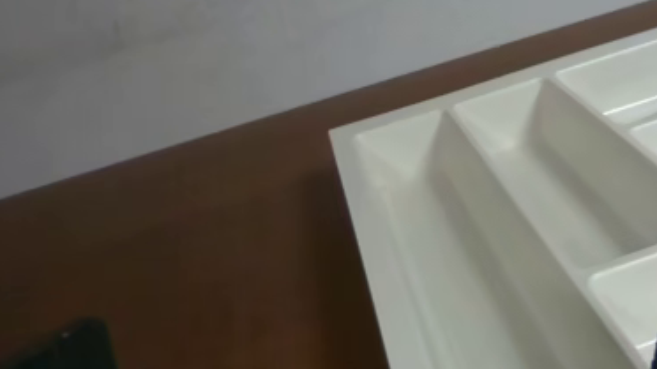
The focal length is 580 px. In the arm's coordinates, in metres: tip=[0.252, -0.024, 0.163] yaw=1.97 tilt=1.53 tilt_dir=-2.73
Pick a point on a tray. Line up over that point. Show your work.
Tray: pixel (518, 274)
Going straight down, the gripper lands: below the image
Offset right in the image ≈ 0.037 m
Offset up in the image ≈ 0.179 m
Image right, in the arm's axes = (cos(yaw), sin(yaw)) = (cos(1.97), sin(1.97)) = (-0.389, 0.921)
Image up, in the arm's axes = (-sin(yaw), cos(yaw)) = (-0.921, -0.389)
Move = offset right × image right + offset up × image up = 0.037 × (-0.389, 0.921) + 0.179 × (-0.921, -0.389) = (-0.179, -0.036) m
Goal = tip + move = (0.252, -0.024) + (-0.179, -0.036) = (0.073, -0.060) m
Length of the move = √((-0.179)² + (-0.036)²) = 0.183 m
Lined up before the move (within 0.02 m)? 0.183 ≥ 0.02, so no
